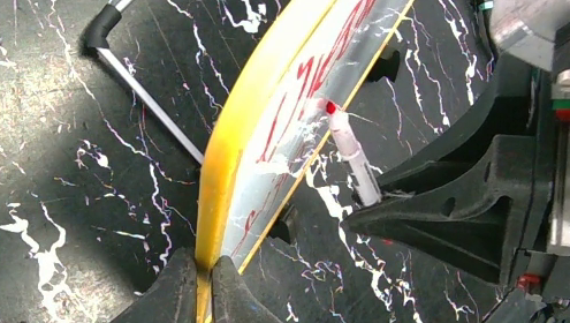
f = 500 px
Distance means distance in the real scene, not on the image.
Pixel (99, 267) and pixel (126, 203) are 38 mm apart.
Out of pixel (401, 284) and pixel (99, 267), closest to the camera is pixel (99, 267).
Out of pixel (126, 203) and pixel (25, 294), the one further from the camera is pixel (126, 203).
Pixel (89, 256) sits 257 mm from the camera.
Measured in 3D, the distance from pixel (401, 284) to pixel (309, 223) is 105 mm.
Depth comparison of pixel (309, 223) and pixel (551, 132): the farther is pixel (309, 223).
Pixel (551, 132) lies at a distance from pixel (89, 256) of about 217 mm.
